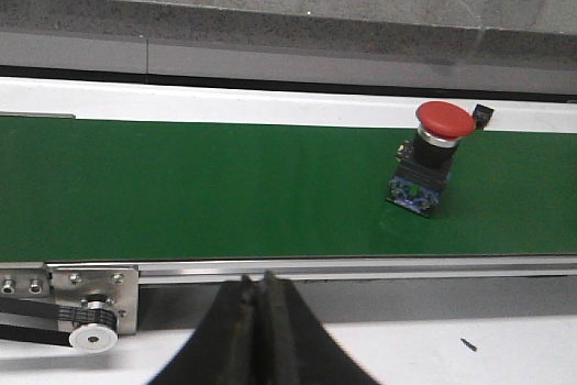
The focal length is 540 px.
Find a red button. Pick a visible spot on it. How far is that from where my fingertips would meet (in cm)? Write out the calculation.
Where the fingertips would meet: pixel (254, 347), depth ≈ 11.6 cm
Red button: pixel (446, 121), depth ≈ 37.7 cm
Forward = object depth - fingertip depth = 37.7 - 11.6 = 26.1 cm
Right of the fingertips ≈ 13.2 cm
Down from the fingertips ≈ -8.3 cm
Distance = √(forward² + right² + down²) = √(26.1² + 13.2² + (-8.3)²) = 30.4 cm
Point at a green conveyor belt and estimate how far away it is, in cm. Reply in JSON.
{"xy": [36, 188], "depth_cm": 36.6}
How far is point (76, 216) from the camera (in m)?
0.351
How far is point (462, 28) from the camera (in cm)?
61.9
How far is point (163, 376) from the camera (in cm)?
7.4
